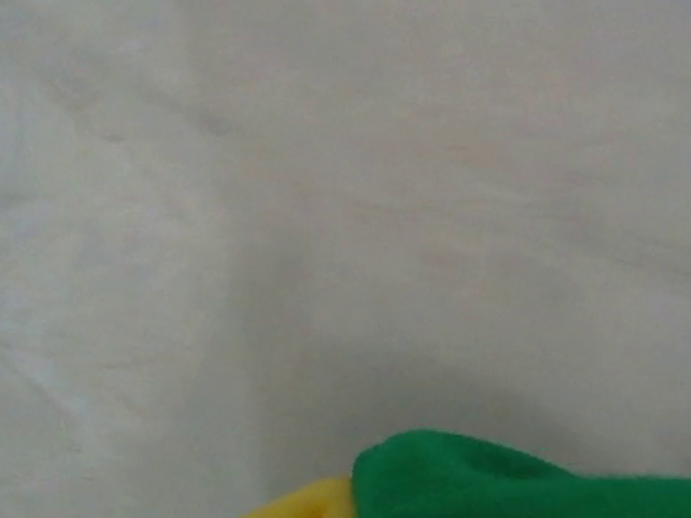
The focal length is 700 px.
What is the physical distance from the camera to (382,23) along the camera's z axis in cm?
17.9

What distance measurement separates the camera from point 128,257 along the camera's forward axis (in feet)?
0.552

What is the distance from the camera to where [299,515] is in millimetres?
80

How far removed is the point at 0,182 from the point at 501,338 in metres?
0.129

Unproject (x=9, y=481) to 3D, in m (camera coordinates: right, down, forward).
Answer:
(-0.079, 0.052, 0.163)

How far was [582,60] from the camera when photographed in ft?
0.607

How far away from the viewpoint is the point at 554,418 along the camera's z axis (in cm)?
18.0

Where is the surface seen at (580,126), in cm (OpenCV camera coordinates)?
(6.3, -3.6, 18.4)

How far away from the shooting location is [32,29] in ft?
0.550

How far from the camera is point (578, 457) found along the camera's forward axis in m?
0.181

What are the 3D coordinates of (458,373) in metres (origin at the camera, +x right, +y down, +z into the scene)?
(0.029, 0.029, 0.178)

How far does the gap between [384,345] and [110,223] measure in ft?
0.241

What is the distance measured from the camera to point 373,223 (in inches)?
6.94

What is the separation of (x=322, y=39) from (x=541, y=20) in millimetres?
59

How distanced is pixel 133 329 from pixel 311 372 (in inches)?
1.75

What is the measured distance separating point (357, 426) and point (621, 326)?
0.247 ft

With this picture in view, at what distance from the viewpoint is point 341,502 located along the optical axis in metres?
0.082

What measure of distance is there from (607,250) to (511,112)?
0.147 feet
